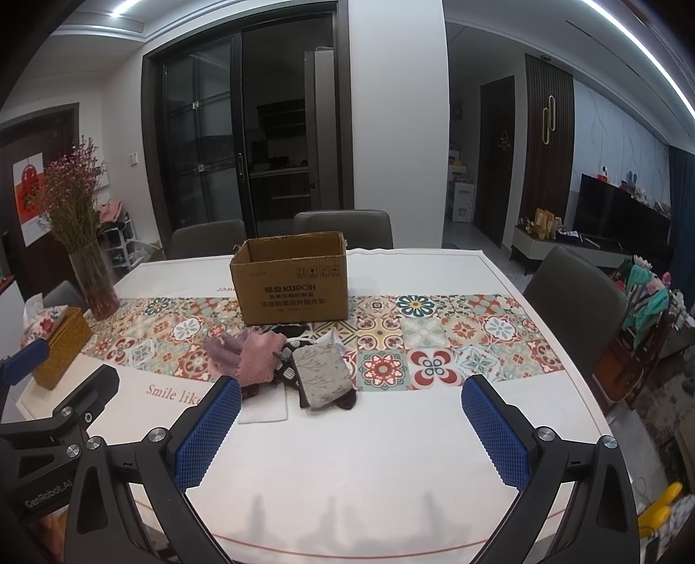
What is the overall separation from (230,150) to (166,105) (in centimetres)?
75.1

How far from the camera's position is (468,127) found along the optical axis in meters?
3.030

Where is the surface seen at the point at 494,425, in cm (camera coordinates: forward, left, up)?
(7.9, -5.2, -4.6)

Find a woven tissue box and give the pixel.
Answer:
[61,343]

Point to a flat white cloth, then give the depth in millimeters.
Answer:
(265, 406), 389 millimeters

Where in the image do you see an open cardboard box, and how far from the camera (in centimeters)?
(292, 282), 51.4 centimeters

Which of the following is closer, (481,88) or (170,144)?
(170,144)

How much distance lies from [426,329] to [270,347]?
31.8cm

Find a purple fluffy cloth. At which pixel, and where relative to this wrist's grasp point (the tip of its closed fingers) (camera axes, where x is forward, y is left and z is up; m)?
[223, 347], offset (0.261, 0.207, -0.042)

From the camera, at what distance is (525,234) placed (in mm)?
2135

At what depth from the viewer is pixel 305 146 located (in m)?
3.299

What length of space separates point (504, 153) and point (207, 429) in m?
3.473

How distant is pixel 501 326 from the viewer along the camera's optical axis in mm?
539

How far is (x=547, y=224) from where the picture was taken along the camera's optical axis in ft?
6.547

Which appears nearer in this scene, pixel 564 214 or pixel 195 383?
pixel 195 383

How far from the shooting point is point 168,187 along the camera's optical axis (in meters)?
1.609

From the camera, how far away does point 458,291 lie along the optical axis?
26.17 inches

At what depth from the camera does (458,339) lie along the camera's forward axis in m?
0.511

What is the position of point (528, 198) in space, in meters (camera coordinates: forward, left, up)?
(2.167, -1.815, 1.025)

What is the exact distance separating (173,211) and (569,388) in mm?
2463

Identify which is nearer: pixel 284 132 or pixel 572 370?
pixel 572 370
